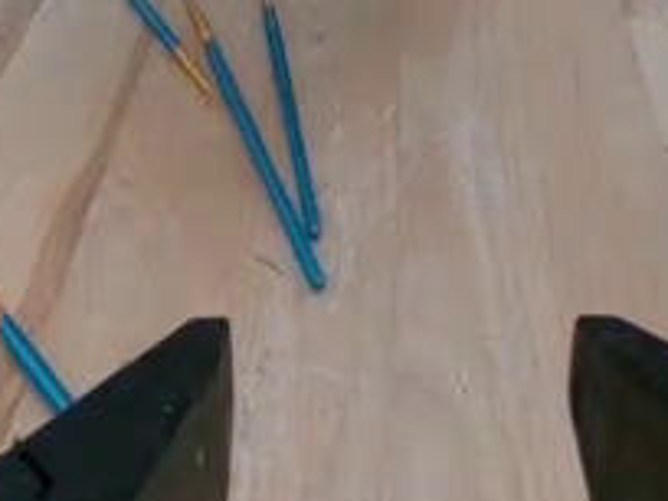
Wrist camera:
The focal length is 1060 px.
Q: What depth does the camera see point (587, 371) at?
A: 10.2 cm
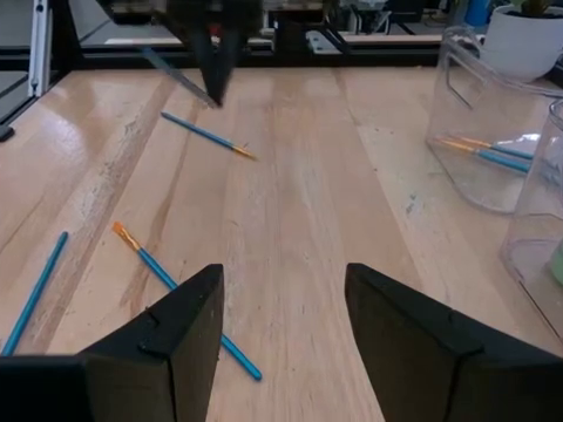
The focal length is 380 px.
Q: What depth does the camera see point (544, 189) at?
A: 25.2 cm
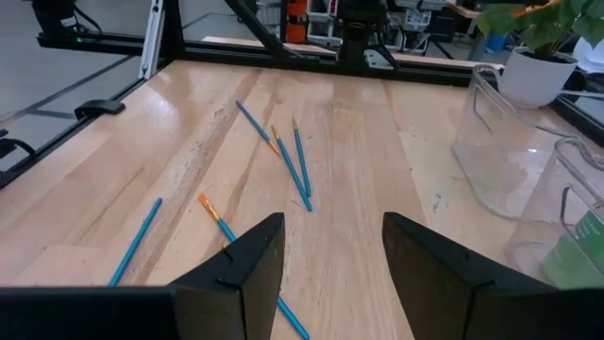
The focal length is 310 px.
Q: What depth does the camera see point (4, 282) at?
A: 22.3 cm
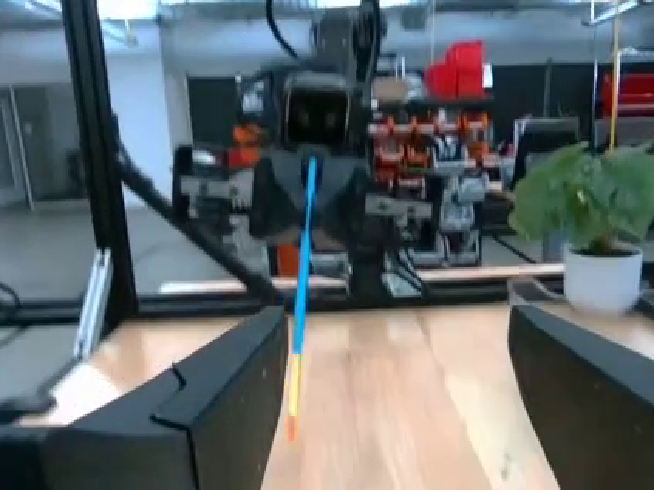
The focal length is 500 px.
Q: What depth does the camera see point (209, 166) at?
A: 34.6 cm
